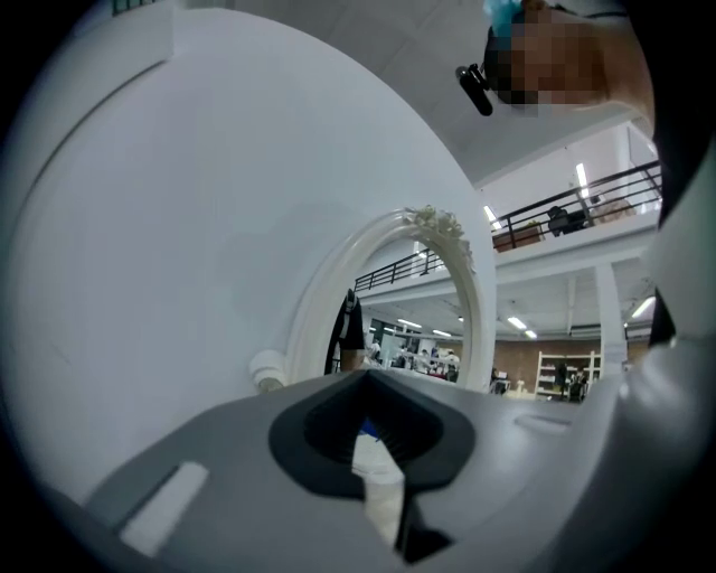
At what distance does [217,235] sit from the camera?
0.198 meters

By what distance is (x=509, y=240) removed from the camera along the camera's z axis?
2.315 meters

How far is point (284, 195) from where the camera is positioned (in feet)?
0.843

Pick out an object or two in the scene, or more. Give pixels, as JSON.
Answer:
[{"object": "mirror", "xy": [449, 337]}]

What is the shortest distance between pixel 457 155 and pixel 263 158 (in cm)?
485.4

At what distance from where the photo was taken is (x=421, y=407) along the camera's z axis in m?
0.062

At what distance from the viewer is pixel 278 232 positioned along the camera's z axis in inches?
9.66

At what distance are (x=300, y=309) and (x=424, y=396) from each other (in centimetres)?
20.8

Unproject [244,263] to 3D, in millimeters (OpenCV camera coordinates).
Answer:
(-171, -33, 215)

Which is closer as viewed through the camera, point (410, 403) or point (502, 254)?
point (410, 403)

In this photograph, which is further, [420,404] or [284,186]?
[284,186]

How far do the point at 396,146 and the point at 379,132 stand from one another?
0.069 m

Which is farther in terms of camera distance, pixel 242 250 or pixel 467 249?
pixel 467 249

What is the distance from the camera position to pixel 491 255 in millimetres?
704

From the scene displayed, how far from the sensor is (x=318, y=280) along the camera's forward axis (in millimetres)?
240

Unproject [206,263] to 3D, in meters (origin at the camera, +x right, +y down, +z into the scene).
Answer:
(-0.220, -0.032, 0.187)

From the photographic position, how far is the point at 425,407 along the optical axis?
0.060 m

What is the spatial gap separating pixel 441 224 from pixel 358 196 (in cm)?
21.7
